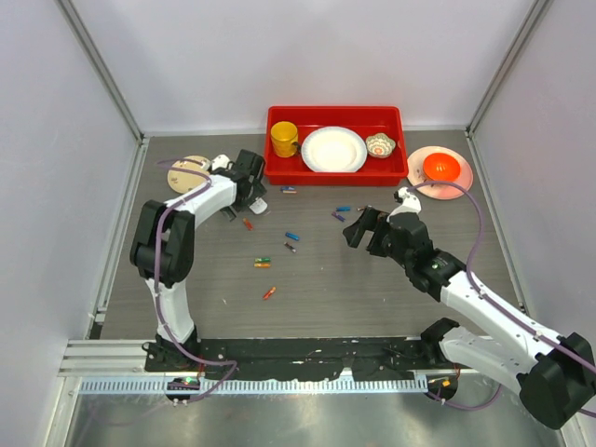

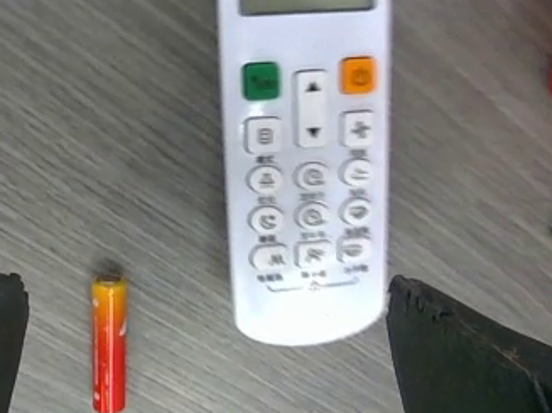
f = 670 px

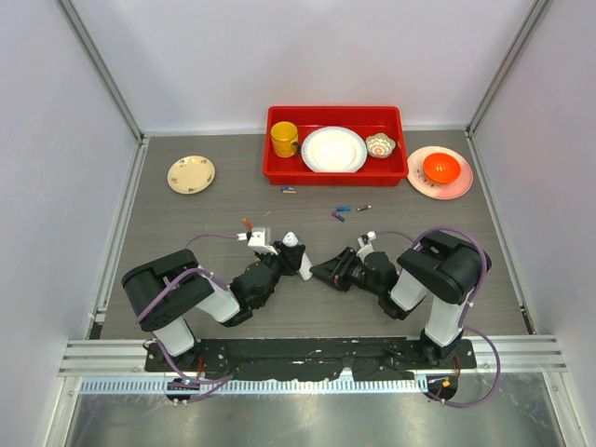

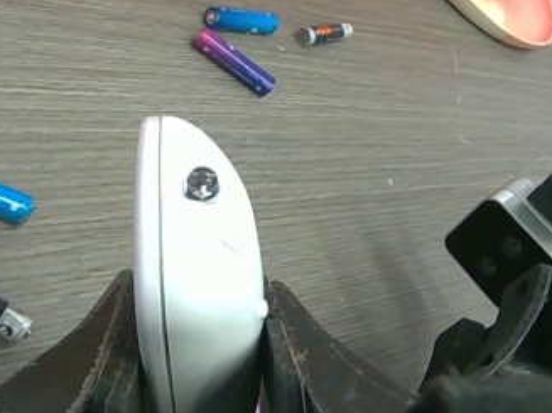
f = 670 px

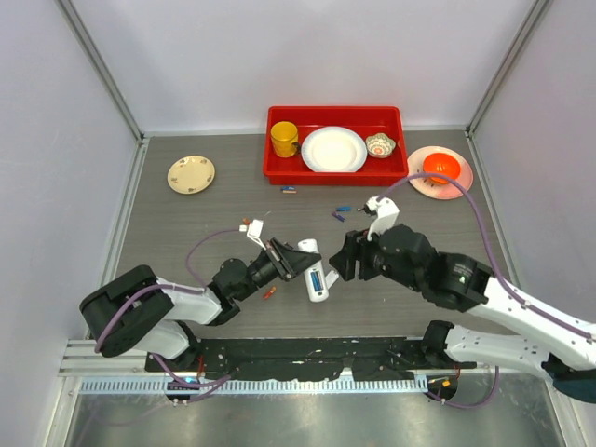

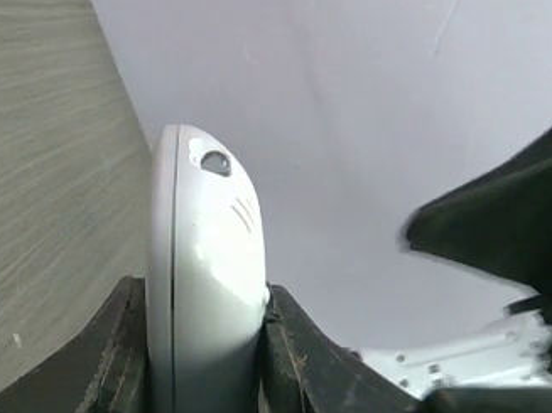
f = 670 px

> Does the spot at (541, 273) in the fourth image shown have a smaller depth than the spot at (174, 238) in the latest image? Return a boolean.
False
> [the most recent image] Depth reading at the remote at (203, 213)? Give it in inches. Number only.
4.0
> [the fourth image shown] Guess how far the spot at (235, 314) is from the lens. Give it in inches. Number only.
3.9
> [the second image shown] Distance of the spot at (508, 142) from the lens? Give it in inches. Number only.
8.7
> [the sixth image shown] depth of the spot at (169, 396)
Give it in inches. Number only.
4.0
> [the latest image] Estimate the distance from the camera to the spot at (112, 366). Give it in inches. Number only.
3.7
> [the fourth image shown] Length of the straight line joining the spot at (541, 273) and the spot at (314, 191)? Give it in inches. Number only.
4.7
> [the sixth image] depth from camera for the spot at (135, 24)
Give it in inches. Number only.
26.9
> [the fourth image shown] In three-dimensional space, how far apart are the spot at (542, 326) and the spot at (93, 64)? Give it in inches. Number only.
7.5
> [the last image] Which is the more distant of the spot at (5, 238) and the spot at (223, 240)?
spot at (5, 238)
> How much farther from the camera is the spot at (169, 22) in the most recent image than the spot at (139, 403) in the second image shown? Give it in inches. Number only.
18.6
